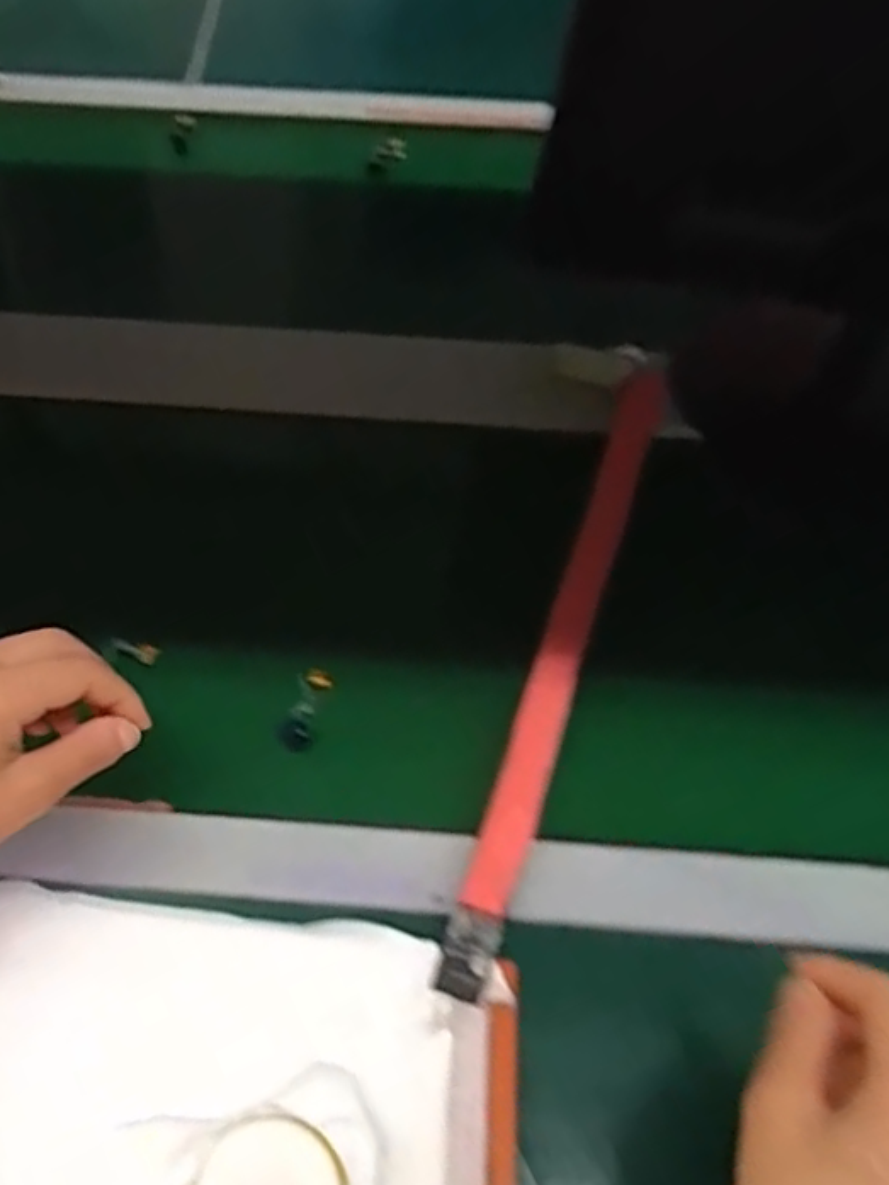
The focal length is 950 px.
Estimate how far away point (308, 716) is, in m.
0.52
